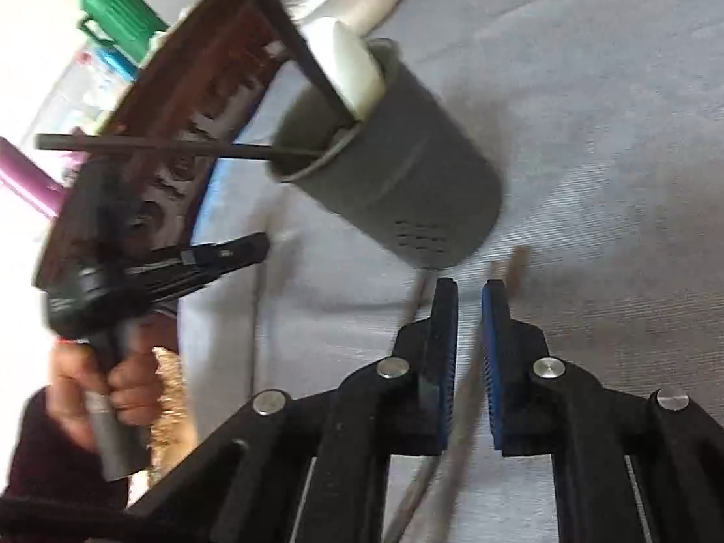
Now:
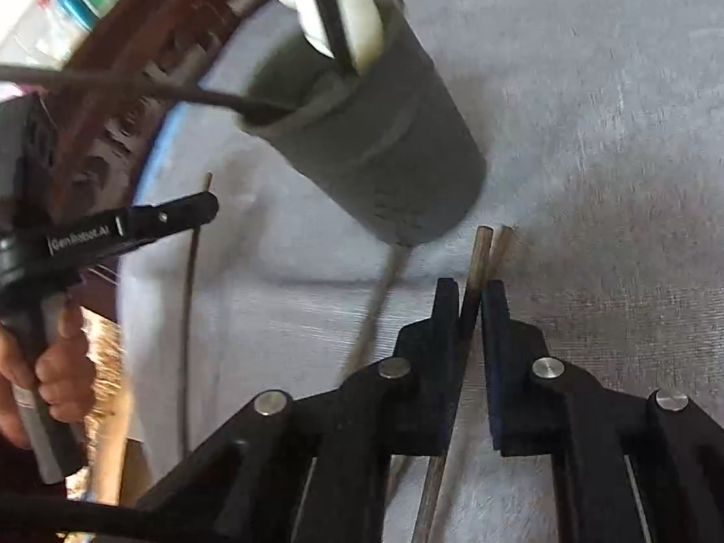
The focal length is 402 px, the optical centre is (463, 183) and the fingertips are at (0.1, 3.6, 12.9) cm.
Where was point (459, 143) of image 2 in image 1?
[473, 170]
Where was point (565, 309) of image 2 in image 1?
[580, 320]
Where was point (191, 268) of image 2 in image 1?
[257, 303]
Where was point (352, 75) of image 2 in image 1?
[355, 121]
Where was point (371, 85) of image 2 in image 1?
[377, 132]
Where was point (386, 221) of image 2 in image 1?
[411, 249]
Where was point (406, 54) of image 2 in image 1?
[407, 94]
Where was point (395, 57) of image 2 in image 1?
[397, 98]
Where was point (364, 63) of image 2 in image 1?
[364, 109]
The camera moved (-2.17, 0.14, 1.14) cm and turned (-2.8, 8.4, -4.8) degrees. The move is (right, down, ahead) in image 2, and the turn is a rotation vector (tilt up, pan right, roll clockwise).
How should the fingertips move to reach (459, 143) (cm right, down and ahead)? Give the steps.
In image 1: (473, 170)
Lens distortion: small
Corrected for the turn = (473, 170) rotated by (2.8, -8.4, 4.8) degrees = (416, 149)
Shift in x = 416 − 459 = -43 px
Pixels from centre = 416 − 463 = -47 px
Depth = (focal length × move right − pixels from centre × move ahead) / shift = (402 × (-2.17) − (-47) × 1.14) / (-43) = (-872.34 − (-53.58)) / (-43) = -818.76 / (-43) = 19.0 cm
Right of the camera = (x − centre x) × depth / focal length = (459 − 463) × 19.0 / 402 = -0.2 cm
Down from the camera = (y − centre y) × depth / focal length = (143 − 183) × 19.0 / 402 = -1.9 cm
Offset = (right, down, depth) − fingertips = (-0.2, -1.9, 19.0) − (0.1, 3.6, 12.9) = (-0.3, -5.5, 6.1) cm
Is that point where the fingertips would close? no
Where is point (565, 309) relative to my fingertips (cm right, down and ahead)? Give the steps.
In image 1: (580, 320)
Lens distortion: small
Corrected for the turn = (580, 320) rotated by (2.8, -8.4, 4.8) degrees = (507, 301)
Shift in x = 507 − 565 = -58 px
Pixels from centre = 507 − 463 = 44 px
Depth = (focal length × move right − pixels from centre × move ahead) / shift = (402 × (-2.17) − 44 × 1.14) / (-58) = (-872.34 − 50.16) / (-58) = -922.5 / (-58) = 15.9 cm
Right of the camera ≈ 4.3 cm
Down from the camera ≈ 5.3 cm
Offset = (right, down, depth) − fingertips = (4.3, 5.3, 15.9) − (0.1, 3.6, 12.9) = (4.2, 1.7, 3.0) cm
Is that point where the fingertips would close? no
